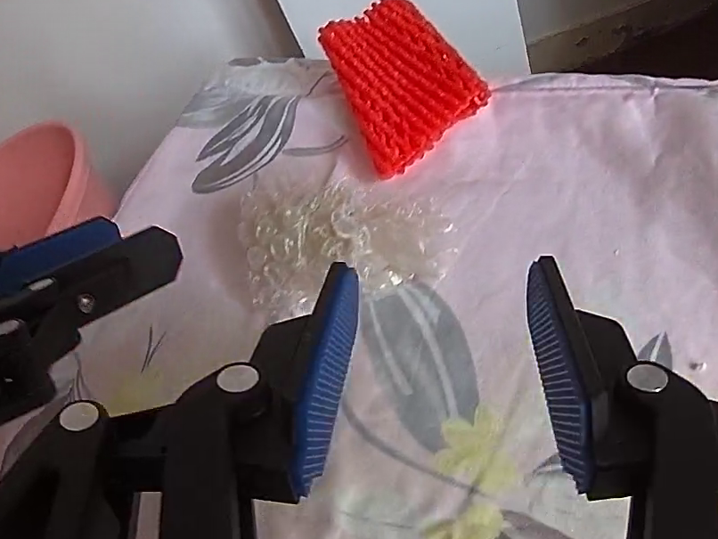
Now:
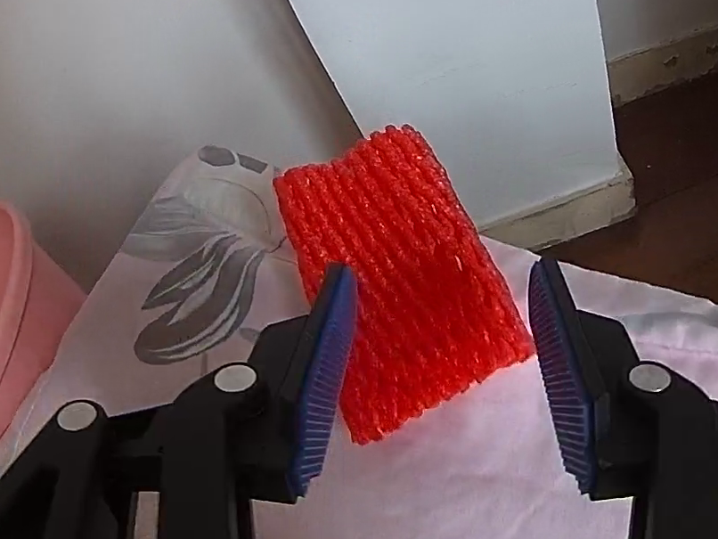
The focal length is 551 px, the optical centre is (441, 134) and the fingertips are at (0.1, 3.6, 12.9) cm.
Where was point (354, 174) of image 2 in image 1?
[373, 24]
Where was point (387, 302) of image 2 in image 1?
[400, 96]
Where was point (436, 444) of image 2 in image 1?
[433, 170]
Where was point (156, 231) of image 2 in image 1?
[206, 108]
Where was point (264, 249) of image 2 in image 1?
[300, 95]
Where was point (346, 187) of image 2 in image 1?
[369, 32]
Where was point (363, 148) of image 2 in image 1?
[377, 8]
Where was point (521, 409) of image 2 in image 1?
[485, 139]
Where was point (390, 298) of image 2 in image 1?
[403, 95]
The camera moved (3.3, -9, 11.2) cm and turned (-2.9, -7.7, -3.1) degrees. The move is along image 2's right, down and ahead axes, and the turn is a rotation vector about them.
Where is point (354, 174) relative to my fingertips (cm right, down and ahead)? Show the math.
Match in image 1: (373, 24)
Lens distortion: small
With the camera's turn undone = (373, 24) rotated by (2.9, 7.7, 3.1) degrees = (454, -6)
Disparity in y = -6 - 174 = -180 px
Pixels from centre = -6 - 134 = -140 px
Depth = (focal length × move down - pixels from centre × move ahead) / disparity = (551 × (-9) - (-140) × 11.2) / (-180) = (-4959 - (-1568)) / (-180) = -3391 / (-180) = 18.8 cm
Right of the camera = (x - centre x) × depth / focal length = (354 - 441) × 18.8 / 551 = -3.0 cm
Down from the camera = (y - centre y) × depth / focal length = (174 - 134) × 18.8 / 551 = 1.4 cm
Offset = (right, down, depth) - fingertips = (-3.0, 1.4, 18.8) - (0.1, 3.6, 12.9) = (-3.1, -2.2, 5.9) cm
Between the fingers? no
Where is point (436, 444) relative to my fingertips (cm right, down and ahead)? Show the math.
Match in image 1: (433, 170)
Lens distortion: too large to triangulate
Depth ≈ 15.1 cm
Right of the camera ≈ -0.2 cm
Down from the camera ≈ 9.6 cm
Offset = (right, down, depth) - fingertips = (-0.2, 9.6, 15.1) - (0.1, 3.6, 12.9) = (-0.3, 6.0, 2.2) cm
Between the fingers? no
